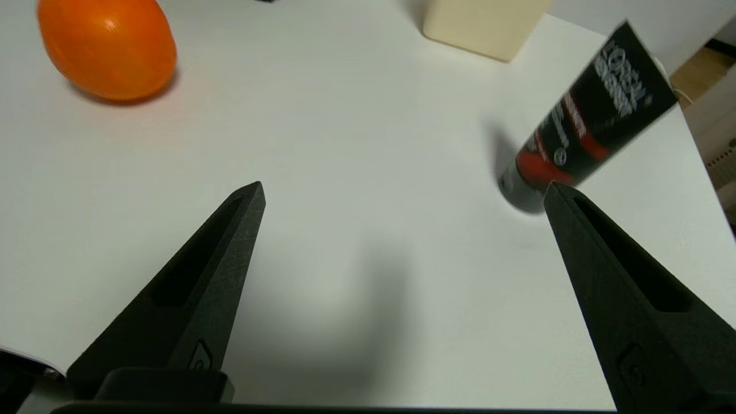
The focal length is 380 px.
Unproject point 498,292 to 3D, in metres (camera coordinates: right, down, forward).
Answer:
(0.086, 0.054, 0.250)

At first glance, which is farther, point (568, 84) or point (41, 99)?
point (568, 84)

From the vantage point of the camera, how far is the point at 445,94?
1.189ft

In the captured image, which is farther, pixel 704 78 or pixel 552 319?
pixel 704 78

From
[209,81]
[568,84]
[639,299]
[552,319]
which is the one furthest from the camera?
[568,84]

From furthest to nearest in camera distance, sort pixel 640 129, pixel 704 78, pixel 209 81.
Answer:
pixel 704 78 → pixel 209 81 → pixel 640 129

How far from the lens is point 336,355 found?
20.4 centimetres

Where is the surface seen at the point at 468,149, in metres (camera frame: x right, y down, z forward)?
(0.084, -0.054, 0.324)

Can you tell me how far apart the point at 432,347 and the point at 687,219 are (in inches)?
11.52

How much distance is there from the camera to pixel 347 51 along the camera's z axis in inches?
14.30

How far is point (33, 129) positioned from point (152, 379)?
0.860 feet

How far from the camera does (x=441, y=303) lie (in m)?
0.24

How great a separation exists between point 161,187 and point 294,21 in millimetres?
228

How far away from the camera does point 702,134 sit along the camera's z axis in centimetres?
133.3

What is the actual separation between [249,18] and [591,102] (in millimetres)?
307

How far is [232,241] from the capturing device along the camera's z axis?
99 millimetres

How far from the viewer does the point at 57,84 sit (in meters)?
0.26

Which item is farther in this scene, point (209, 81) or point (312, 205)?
point (209, 81)

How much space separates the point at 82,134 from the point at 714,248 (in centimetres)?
50.5

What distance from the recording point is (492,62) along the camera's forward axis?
41.6 cm

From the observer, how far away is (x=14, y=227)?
0.20 meters

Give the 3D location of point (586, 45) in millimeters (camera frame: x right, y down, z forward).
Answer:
(290, -225, 500)

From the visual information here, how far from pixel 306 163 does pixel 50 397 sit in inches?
7.31
